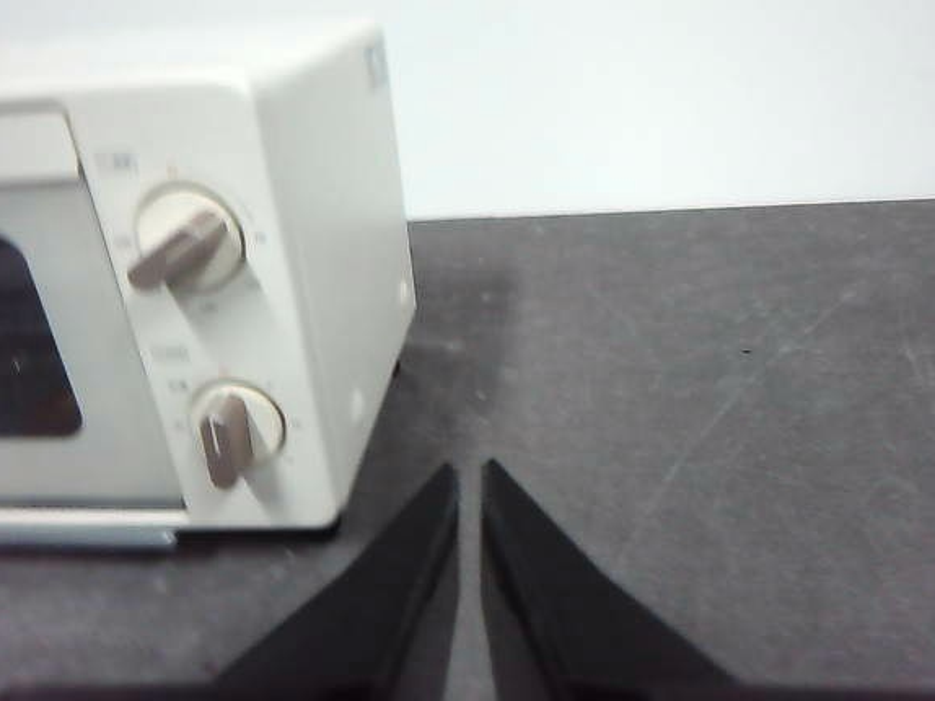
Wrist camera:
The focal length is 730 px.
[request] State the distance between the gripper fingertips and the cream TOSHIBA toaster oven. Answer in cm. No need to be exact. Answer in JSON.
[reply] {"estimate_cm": 16}
